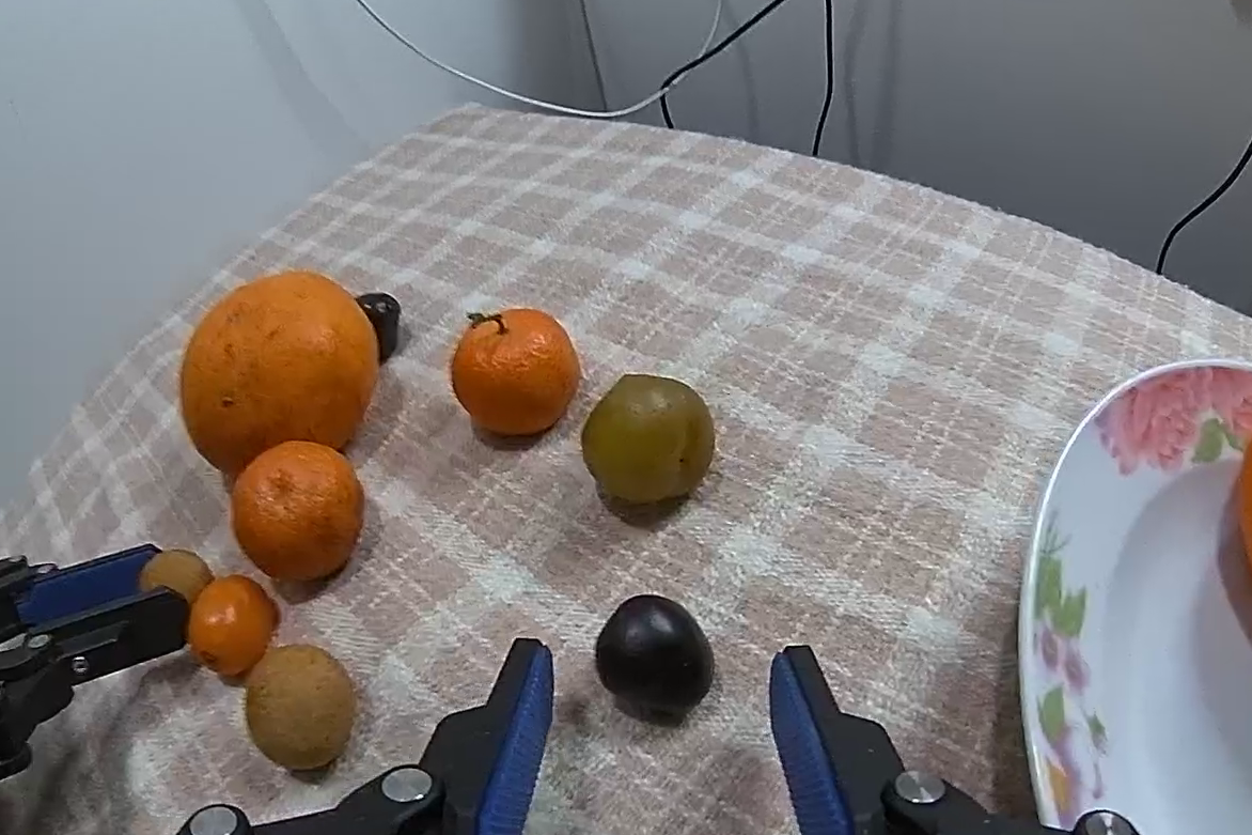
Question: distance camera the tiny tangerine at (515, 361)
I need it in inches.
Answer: 6.8 in

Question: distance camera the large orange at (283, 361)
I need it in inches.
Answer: 6.6 in

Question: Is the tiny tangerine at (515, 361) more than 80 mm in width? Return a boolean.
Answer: false

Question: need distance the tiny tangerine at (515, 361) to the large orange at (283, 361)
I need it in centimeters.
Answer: 7.0 cm

